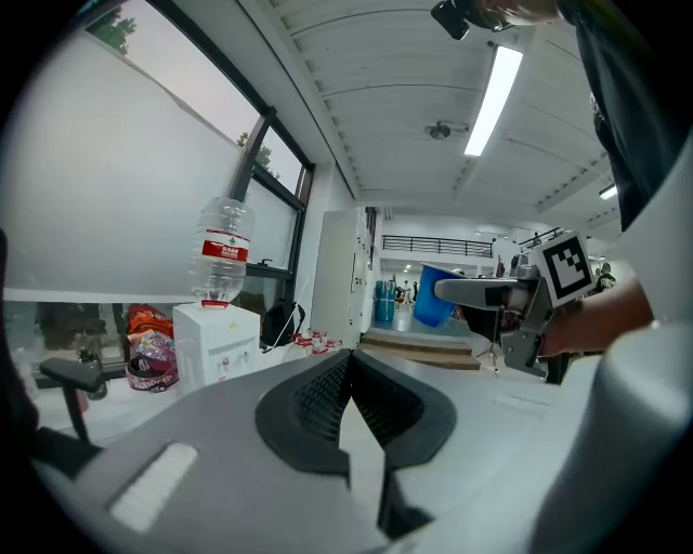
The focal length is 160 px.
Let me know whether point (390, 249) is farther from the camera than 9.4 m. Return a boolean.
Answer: false
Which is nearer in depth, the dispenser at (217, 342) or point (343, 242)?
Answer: the dispenser at (217, 342)
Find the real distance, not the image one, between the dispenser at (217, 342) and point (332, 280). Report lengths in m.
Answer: 1.24 m
